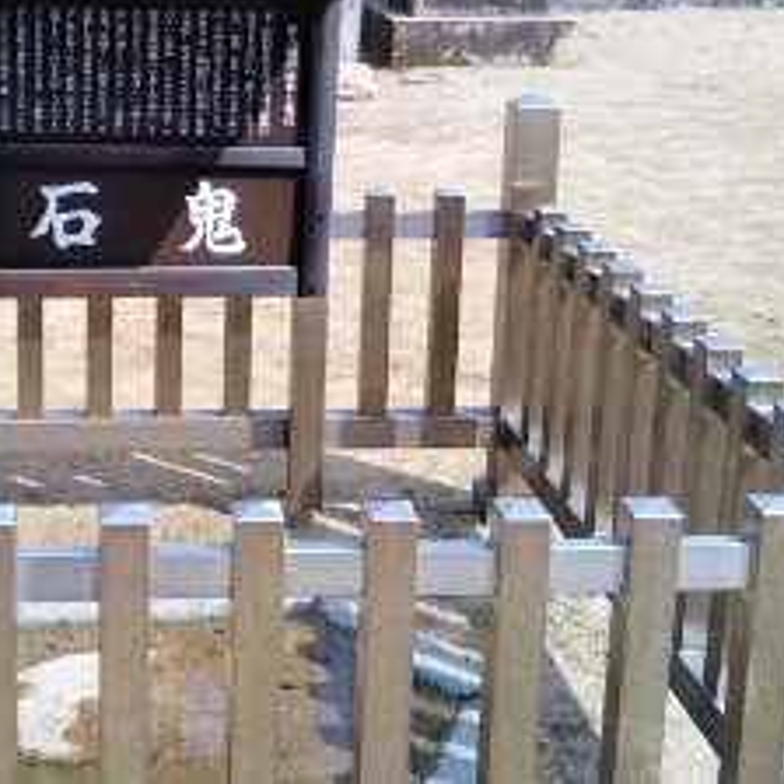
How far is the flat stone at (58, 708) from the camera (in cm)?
309.8
